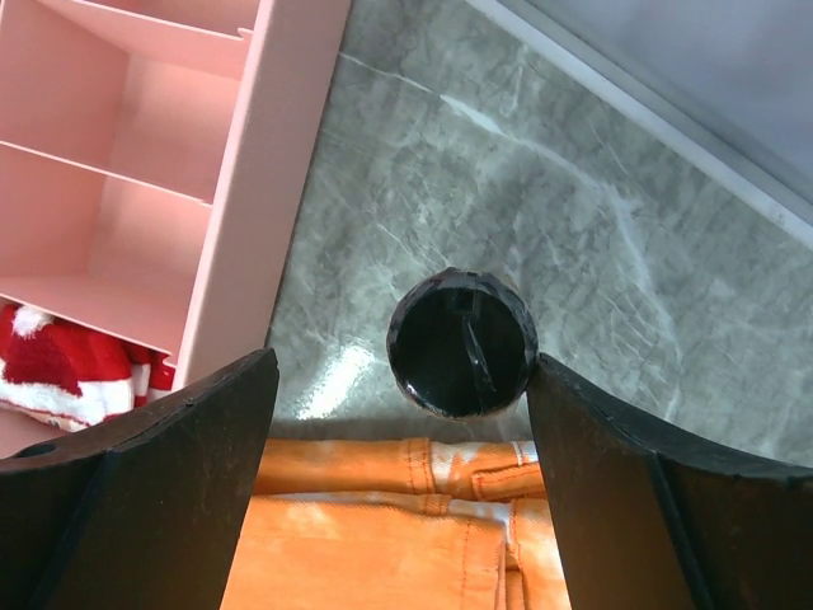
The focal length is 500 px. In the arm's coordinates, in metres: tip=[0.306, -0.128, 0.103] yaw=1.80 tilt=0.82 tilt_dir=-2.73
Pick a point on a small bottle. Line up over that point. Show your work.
Small bottle: pixel (461, 337)
Where the gripper would land: (397, 364)
Gap right in the picture ≈ 0.021 m
Gap up in the picture ≈ 0.010 m
Picture right, in the arm's axes = (cos(yaw), sin(yaw)) = (cos(1.80), sin(1.80)) = (-0.227, 0.974)
Picture up, in the arm's axes = (-sin(yaw), cos(yaw)) = (-0.974, -0.227)
Move = gap right × picture right + gap up × picture up = 0.021 × (-0.227, 0.974) + 0.010 × (-0.974, -0.227) = (-0.015, 0.018) m
New position = tip + move = (0.306, -0.128) + (-0.015, 0.018) = (0.291, -0.110) m
Length of the move = √((-0.015)² + 0.018²) = 0.023 m
Lined up before moving (within 0.02 m)? 0.023 ≥ 0.02, so no
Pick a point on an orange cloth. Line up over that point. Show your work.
Orange cloth: pixel (422, 524)
Where the gripper would land: (397, 364)
Gap right in the picture ≈ -0.001 m
Gap up in the picture ≈ -0.077 m
Picture right, in the arm's axes = (cos(yaw), sin(yaw)) = (cos(1.80), sin(1.80)) = (-0.227, 0.974)
Picture up, in the arm's axes = (-sin(yaw), cos(yaw)) = (-0.974, -0.227)
Move = gap right × picture right + gap up × picture up = -0.001 × (-0.227, 0.974) + (-0.077) × (-0.974, -0.227) = (0.075, 0.017) m
New position = tip + move = (0.306, -0.128) + (0.075, 0.017) = (0.381, -0.111) m
Length of the move = √(0.075² + 0.017²) = 0.077 m
Lined up before moving (within 0.02 m)? 0.077 ≥ 0.02, so no
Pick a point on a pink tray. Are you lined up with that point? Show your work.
Pink tray: pixel (159, 120)
Where the gripper would land: (397, 364)
Gap right in the picture ≈ -0.146 m
Gap up in the picture ≈ 0.104 m
Picture right, in the arm's axes = (cos(yaw), sin(yaw)) = (cos(1.80), sin(1.80)) = (-0.227, 0.974)
Picture up, in the arm's axes = (-sin(yaw), cos(yaw)) = (-0.974, -0.227)
Move = gap right × picture right + gap up × picture up = -0.146 × (-0.227, 0.974) + 0.104 × (-0.974, -0.227) = (-0.068, -0.166) m
New position = tip + move = (0.306, -0.128) + (-0.068, -0.166) = (0.238, -0.294) m
Length of the move = √((-0.068)² + (-0.166)²) = 0.179 m
Lined up (within 0.02 m)? 0.179 ≥ 0.02, so no
